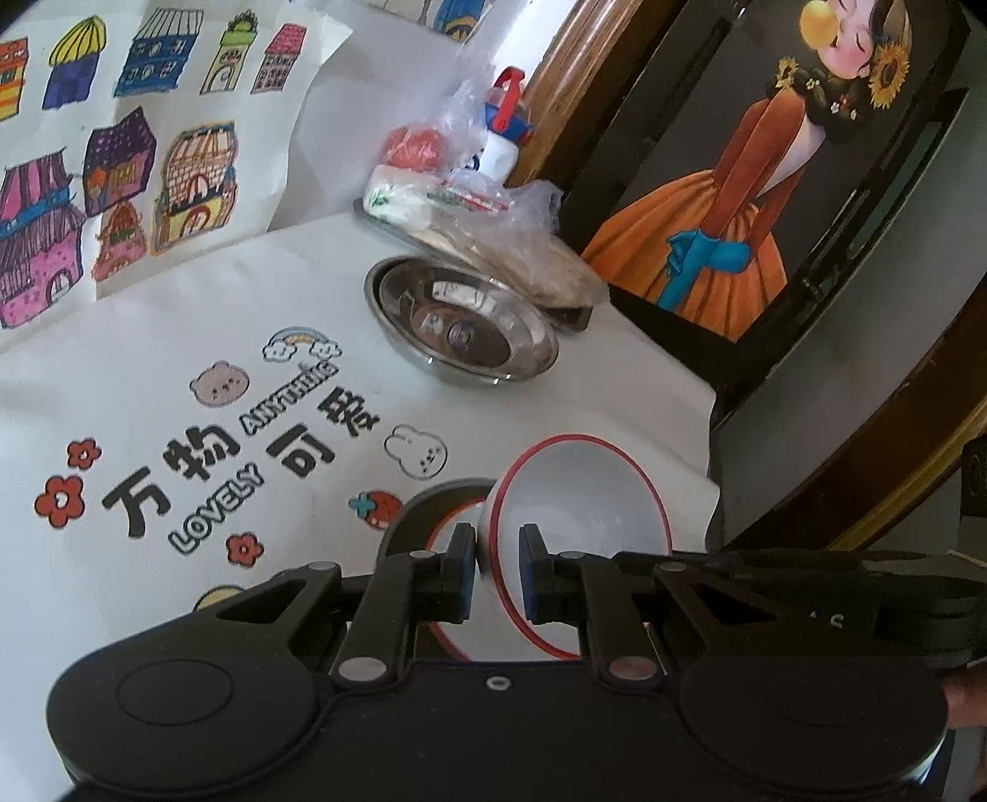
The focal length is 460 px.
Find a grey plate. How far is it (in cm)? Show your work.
Location: (461, 324)
Opposite edges: (364, 284), (552, 365)
Apparent size = sqrt((552 - 364)^2 + (365 - 284)^2) = 205 px
True size: about 16.2 cm
Distance from the camera = focal length * true size / apparent size = 460 * 16.2 / 205 = 36.4 cm
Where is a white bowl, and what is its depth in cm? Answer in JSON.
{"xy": [591, 500], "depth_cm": 19.1}
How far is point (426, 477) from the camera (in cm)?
27.8
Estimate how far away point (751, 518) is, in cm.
121.7
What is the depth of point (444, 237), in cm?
46.9
